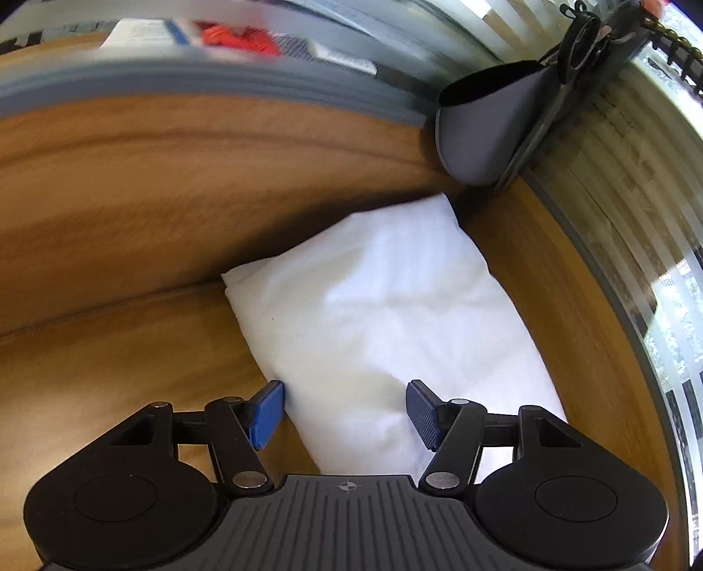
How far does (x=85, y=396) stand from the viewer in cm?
12.7

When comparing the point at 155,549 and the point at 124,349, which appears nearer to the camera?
the point at 155,549

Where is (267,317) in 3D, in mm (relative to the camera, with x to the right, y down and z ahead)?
(-37, 8, 151)

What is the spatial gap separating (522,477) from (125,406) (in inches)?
6.89

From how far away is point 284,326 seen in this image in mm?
149

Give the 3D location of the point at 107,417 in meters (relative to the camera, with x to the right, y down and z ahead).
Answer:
(-0.124, 0.061, 0.129)

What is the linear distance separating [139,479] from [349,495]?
0.140 feet

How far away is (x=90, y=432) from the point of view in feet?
0.394

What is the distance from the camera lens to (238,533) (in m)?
0.042

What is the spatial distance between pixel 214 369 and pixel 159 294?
0.058 meters

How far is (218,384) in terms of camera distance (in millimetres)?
170

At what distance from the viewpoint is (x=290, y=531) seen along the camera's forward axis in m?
0.044

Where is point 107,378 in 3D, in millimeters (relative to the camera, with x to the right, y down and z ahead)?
(-128, 42, 139)

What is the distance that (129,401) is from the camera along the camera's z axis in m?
0.140

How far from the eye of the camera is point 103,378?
138mm

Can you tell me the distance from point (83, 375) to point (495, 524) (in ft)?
0.623

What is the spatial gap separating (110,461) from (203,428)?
2.9 cm

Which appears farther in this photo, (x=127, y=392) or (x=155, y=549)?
(x=127, y=392)

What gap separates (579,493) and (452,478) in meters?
0.028

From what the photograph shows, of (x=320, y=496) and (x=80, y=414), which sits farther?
(x=80, y=414)

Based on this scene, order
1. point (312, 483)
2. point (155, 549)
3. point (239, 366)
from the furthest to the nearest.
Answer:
point (239, 366) > point (312, 483) > point (155, 549)

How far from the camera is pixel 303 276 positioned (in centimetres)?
16.0

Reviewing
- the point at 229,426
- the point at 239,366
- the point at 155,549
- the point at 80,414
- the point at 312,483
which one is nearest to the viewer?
the point at 155,549
